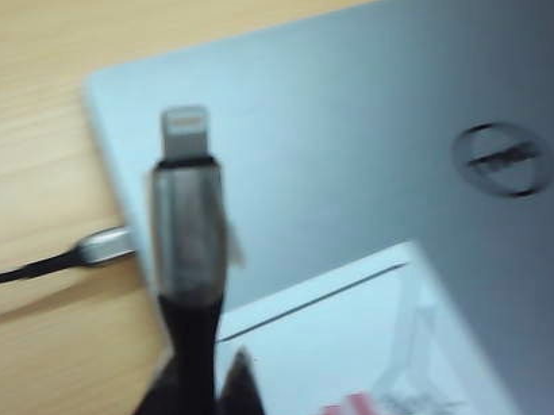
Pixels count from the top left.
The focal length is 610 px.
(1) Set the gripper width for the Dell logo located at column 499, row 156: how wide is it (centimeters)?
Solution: 4.6
